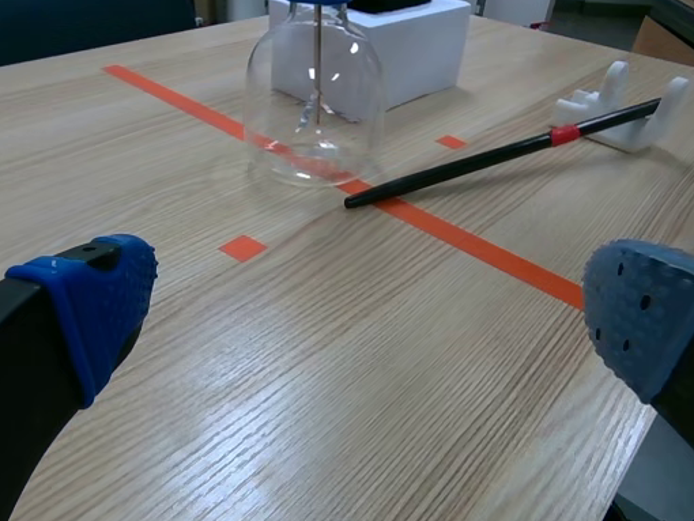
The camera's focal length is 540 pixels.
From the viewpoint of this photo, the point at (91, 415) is 8.0 in away.
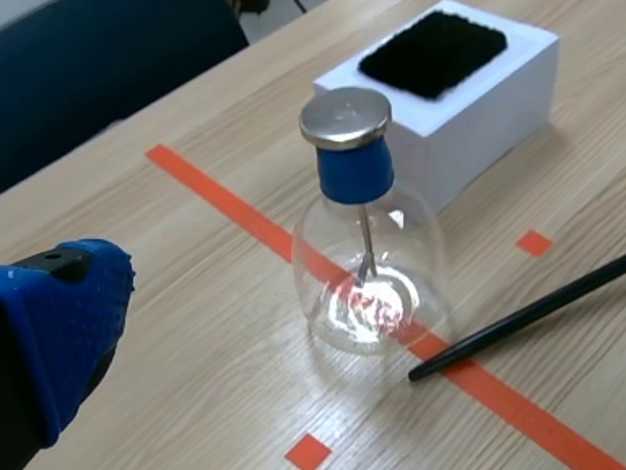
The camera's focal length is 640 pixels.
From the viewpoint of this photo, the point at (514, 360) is 15.2 in away.
